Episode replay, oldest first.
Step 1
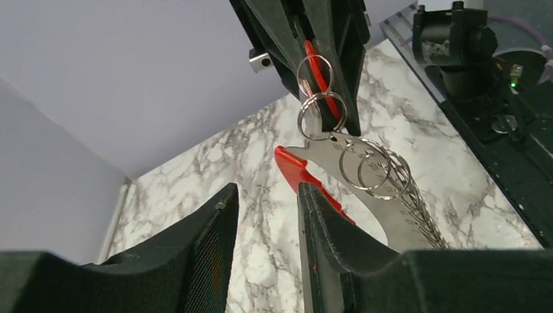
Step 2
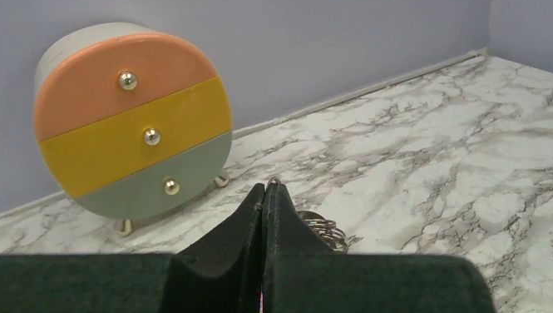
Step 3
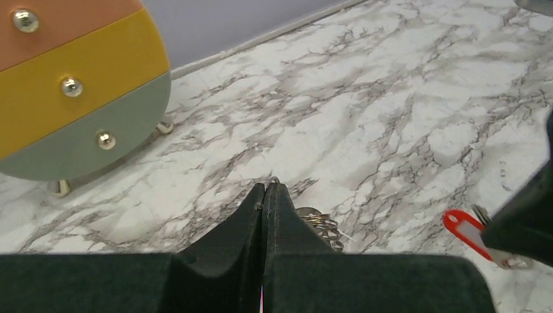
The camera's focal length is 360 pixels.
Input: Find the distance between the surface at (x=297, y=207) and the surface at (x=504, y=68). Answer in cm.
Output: 37.2 cm
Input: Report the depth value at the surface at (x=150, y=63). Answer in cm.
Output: 42.9 cm
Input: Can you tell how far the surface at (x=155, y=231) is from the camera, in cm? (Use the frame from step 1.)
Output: 73.1 cm
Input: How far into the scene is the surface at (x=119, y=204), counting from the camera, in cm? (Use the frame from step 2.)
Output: 46.4 cm
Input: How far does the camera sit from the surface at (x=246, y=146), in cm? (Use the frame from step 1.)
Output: 75.1 cm
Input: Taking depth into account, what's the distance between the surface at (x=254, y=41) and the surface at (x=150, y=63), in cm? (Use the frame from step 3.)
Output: 27.4 cm
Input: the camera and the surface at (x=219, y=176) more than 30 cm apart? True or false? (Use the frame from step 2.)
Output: true
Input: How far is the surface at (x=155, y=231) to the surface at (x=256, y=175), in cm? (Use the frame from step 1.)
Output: 24.2 cm
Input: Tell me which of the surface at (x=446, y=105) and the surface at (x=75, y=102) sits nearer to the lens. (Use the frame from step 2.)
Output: the surface at (x=75, y=102)
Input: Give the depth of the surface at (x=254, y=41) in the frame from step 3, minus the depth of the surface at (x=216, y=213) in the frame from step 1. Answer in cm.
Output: 55.3 cm
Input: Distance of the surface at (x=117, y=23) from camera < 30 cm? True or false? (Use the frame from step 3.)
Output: false
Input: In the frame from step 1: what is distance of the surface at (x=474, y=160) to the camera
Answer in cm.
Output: 44.9 cm
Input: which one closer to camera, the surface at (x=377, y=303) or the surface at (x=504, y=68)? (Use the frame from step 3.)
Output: the surface at (x=377, y=303)
